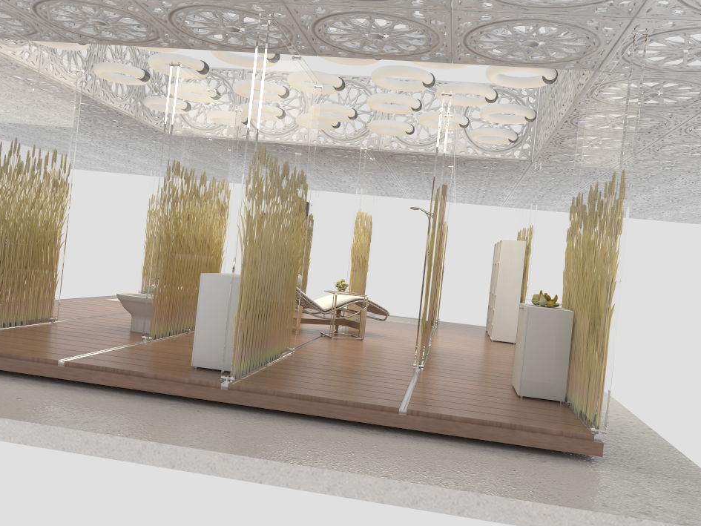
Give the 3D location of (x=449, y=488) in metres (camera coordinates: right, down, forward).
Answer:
(0.51, 1.16, 3.38)

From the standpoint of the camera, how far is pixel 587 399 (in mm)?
4432

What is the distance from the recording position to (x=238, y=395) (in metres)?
4.53

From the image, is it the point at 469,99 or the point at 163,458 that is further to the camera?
the point at 469,99

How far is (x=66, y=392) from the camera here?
4.55m

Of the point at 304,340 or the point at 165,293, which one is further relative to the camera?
the point at 304,340

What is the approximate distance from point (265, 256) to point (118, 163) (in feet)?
43.0

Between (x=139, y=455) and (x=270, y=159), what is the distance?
2328 millimetres

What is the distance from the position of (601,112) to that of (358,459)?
314cm

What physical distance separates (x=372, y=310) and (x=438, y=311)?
6.30ft

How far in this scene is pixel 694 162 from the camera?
9.10m

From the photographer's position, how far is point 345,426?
4405 millimetres

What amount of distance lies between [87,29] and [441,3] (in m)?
3.73

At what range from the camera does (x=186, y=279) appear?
266 inches

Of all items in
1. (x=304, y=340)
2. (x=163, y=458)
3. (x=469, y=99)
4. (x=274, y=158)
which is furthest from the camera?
(x=469, y=99)

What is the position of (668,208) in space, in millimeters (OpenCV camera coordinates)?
(6970, -1186, 14422)

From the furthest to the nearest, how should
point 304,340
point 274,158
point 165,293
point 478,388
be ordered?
1. point 304,340
2. point 165,293
3. point 478,388
4. point 274,158

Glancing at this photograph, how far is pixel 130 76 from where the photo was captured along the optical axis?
8839mm

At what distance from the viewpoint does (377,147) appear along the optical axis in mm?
10879

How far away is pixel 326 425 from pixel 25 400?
1935 millimetres

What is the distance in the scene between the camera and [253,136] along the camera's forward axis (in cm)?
472

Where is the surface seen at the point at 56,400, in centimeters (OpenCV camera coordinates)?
(-191, 90, 429)
